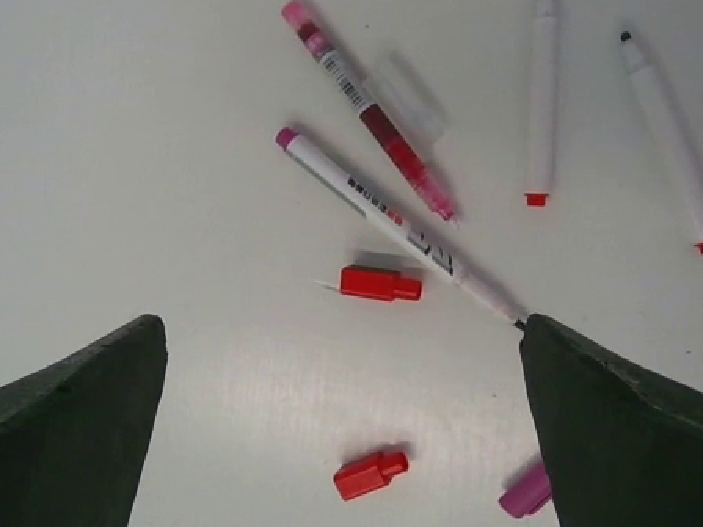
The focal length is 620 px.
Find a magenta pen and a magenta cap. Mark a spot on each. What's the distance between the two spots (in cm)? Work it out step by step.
Magenta pen: pixel (366, 109), depth ≈ 25.5 cm
Magenta cap: pixel (526, 491), depth ≈ 25.2 cm
Difference in the image plane ≈ 17.2 cm
Depth difference = 25.5 - 25.2 = 0.3 cm
Total distance = sqrt(difference in the image plane^2 + depth difference^2) = sqrt(17.2^2 + 0.3^2) = 17.2 cm
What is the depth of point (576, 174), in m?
0.24
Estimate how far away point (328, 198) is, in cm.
27.3
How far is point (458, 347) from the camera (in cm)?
26.0
